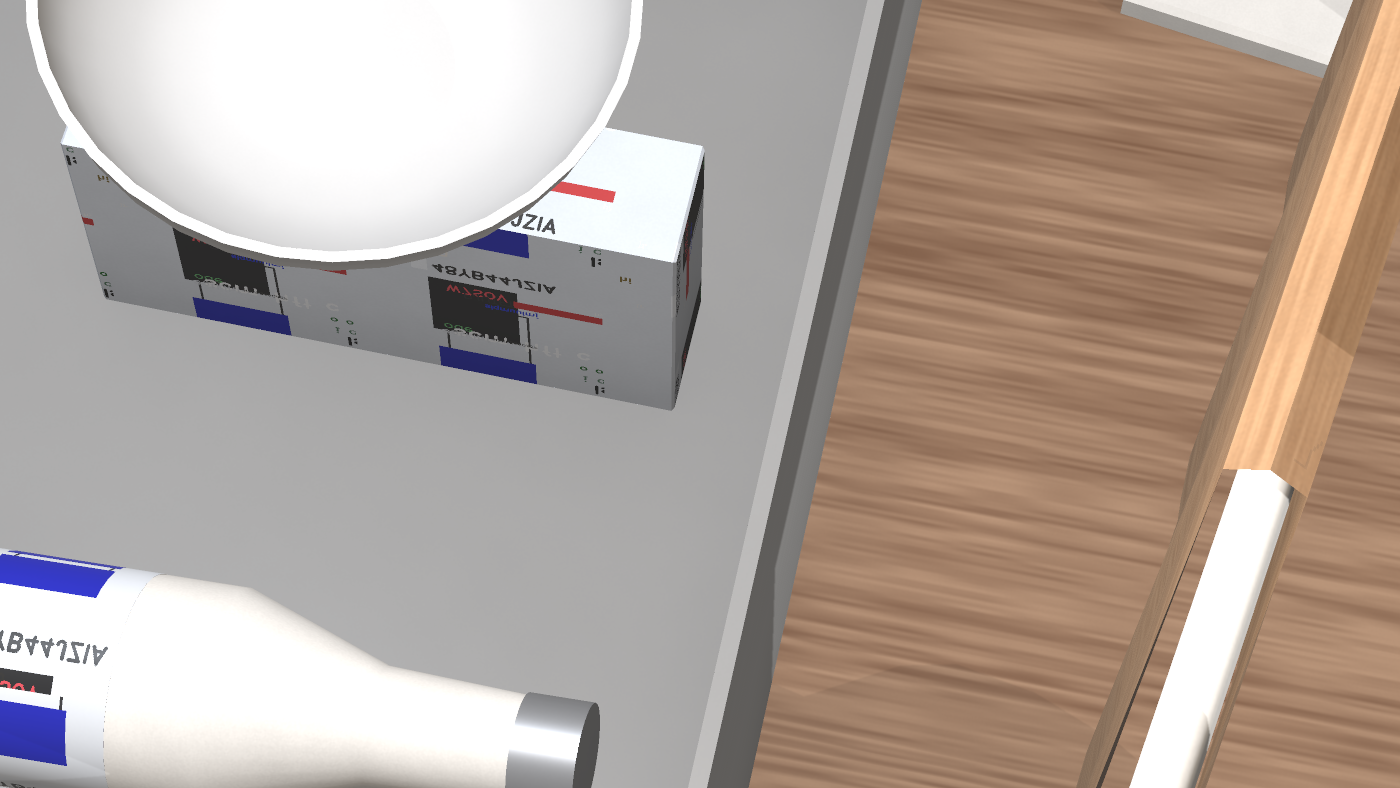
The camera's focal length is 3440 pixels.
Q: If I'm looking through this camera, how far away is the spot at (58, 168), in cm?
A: 104.0 centimetres
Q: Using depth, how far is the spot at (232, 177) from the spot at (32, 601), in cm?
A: 13.5 centimetres
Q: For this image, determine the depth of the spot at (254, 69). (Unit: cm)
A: 94.4 centimetres
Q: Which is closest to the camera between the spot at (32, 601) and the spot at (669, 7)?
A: The spot at (32, 601)
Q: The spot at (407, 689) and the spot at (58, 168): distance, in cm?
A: 26.0 centimetres
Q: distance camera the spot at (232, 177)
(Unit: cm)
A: 92.8 centimetres
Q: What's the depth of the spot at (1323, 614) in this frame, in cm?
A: 98.4 centimetres
